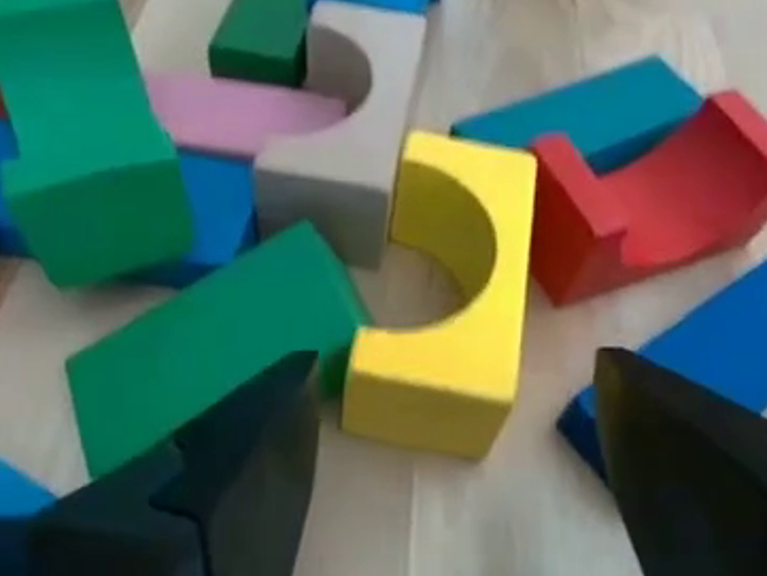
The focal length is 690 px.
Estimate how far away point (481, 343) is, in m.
0.123
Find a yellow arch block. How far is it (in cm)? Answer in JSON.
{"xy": [432, 385], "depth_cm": 11.8}
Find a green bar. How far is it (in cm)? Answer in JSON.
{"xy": [256, 47], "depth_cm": 18.5}
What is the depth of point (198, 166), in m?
0.160
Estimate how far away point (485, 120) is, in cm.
17.8
